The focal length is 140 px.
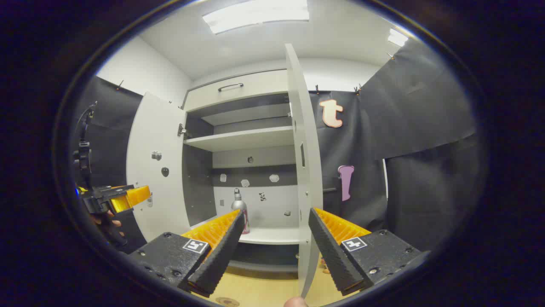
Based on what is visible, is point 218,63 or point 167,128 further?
point 218,63

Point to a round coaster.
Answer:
[227,301]

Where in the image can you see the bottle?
(239,205)

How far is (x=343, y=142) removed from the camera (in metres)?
0.91

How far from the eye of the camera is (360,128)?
899 mm

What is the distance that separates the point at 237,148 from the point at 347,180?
778 mm

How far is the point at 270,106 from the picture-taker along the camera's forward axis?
24.03 inches

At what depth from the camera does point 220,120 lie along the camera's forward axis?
70.8 cm

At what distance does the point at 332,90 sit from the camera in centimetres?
101.2

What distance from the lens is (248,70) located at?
1.60 meters

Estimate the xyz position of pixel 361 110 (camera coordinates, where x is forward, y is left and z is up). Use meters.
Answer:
(0.911, -0.745, 0.438)

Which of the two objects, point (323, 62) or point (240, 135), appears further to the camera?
point (323, 62)

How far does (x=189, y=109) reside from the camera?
1.687 feet

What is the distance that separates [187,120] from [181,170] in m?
0.27

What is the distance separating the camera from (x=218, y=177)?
2.362 feet

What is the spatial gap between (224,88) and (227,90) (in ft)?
0.07

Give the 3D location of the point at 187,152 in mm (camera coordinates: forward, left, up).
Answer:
(529, 385, 19)

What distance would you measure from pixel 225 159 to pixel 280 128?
41.0cm

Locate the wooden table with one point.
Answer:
(264,290)

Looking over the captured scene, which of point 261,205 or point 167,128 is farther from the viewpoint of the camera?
point 261,205
